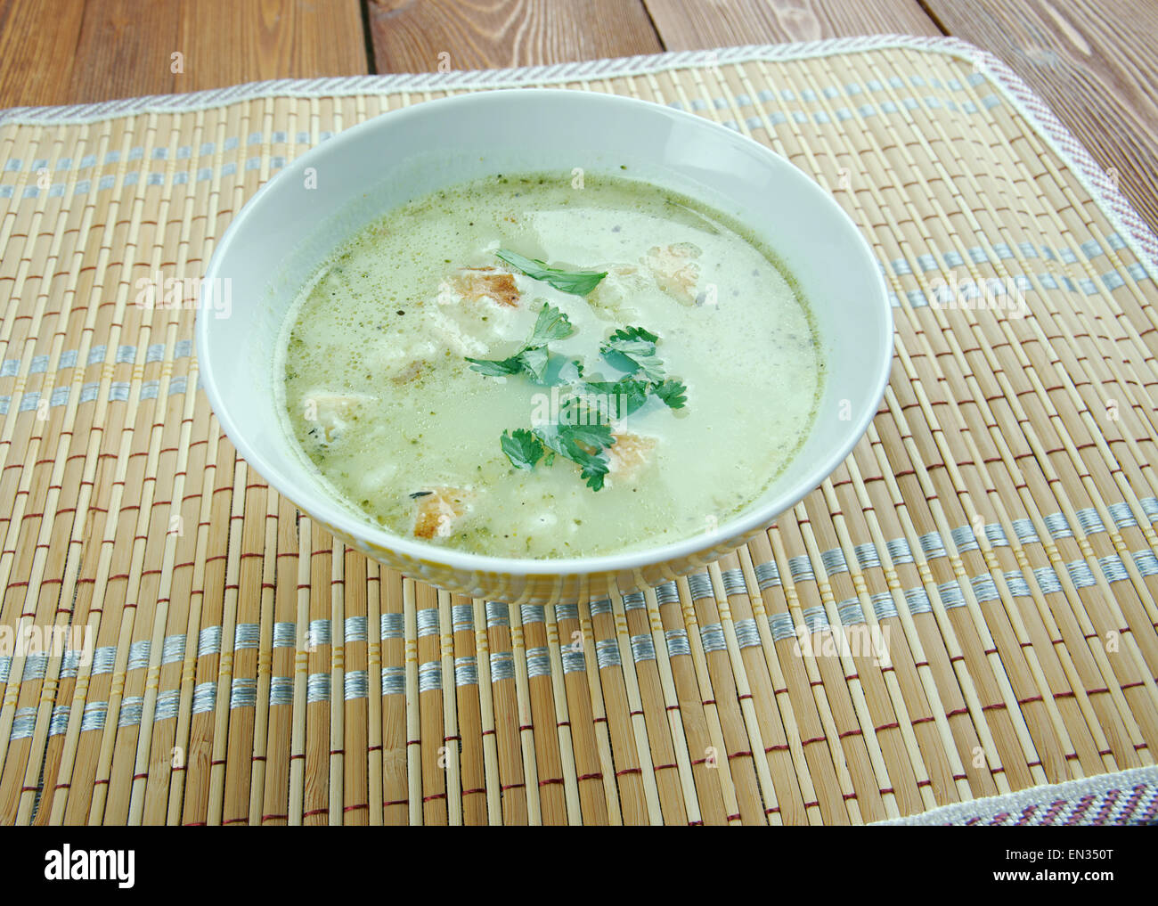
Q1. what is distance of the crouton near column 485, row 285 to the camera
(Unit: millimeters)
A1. 267 millimeters

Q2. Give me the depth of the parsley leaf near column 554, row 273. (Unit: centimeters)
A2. 27.1 centimeters

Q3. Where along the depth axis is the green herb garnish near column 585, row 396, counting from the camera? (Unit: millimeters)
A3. 248 millimeters

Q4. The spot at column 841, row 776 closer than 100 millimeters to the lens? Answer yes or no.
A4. no

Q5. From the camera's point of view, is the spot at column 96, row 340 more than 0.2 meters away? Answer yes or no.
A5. yes

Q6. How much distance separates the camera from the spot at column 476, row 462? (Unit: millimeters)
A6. 241 millimeters

